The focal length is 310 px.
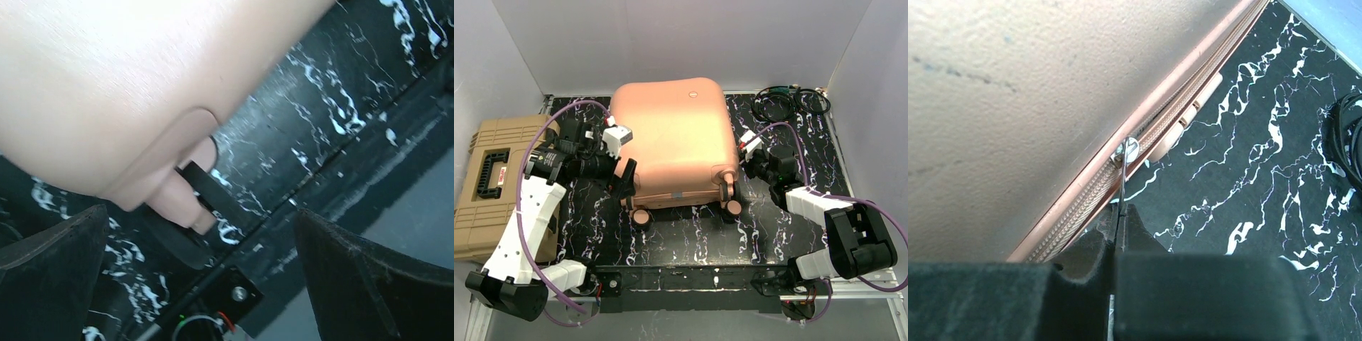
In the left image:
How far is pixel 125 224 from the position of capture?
36.4 cm

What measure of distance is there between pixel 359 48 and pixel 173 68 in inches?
13.53

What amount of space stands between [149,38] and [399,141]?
1.366 ft

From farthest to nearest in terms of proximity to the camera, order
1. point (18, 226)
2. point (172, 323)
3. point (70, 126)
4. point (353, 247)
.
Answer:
1. point (172, 323)
2. point (18, 226)
3. point (70, 126)
4. point (353, 247)

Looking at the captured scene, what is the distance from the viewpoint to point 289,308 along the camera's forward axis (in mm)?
451

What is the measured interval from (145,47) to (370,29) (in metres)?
0.368

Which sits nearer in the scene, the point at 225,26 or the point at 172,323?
the point at 225,26

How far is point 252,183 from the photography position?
0.400 meters

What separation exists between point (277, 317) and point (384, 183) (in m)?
0.244

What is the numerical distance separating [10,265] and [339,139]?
1.347 feet

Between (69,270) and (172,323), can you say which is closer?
(69,270)

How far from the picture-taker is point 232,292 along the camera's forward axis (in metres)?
0.425

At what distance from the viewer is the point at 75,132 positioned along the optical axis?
0.138 meters

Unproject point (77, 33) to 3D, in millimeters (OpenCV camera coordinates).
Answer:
(-65, -59, 131)

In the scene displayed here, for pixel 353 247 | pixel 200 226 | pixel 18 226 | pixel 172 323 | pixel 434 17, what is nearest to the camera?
pixel 353 247

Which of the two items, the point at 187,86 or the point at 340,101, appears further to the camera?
the point at 340,101

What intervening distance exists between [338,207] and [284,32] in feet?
1.057

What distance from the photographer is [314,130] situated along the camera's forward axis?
1.350 feet

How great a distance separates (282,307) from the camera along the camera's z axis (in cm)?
44.7

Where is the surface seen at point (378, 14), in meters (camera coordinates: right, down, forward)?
(0.191, -0.197, 0.408)

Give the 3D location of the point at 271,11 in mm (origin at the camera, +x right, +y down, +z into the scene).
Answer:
(22, -82, 163)

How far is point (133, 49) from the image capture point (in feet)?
0.453

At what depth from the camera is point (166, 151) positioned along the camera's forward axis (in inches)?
6.27
